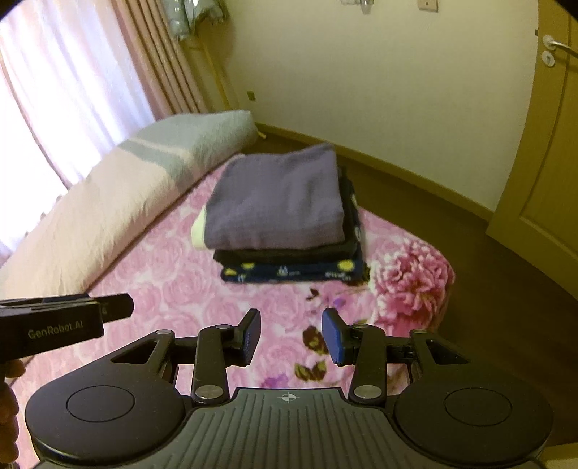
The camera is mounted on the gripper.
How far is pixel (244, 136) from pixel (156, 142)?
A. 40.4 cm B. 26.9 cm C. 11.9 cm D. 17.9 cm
A
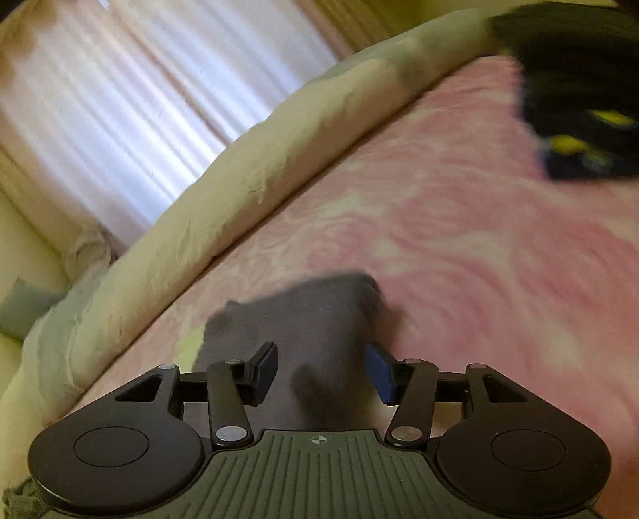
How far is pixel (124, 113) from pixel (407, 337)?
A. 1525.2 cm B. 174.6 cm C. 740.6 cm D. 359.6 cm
B
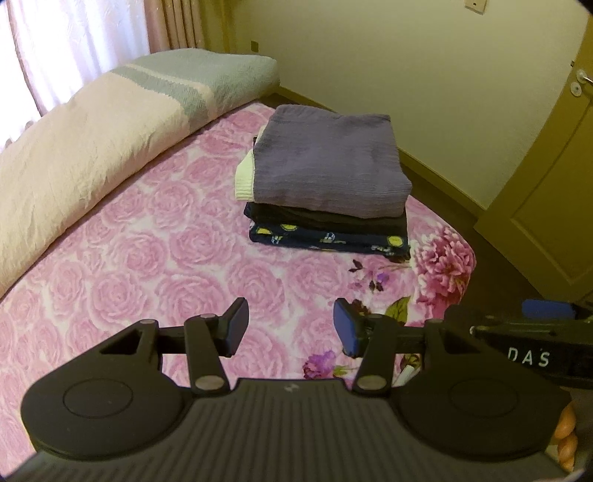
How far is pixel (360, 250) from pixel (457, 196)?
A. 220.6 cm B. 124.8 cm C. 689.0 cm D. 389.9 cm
B
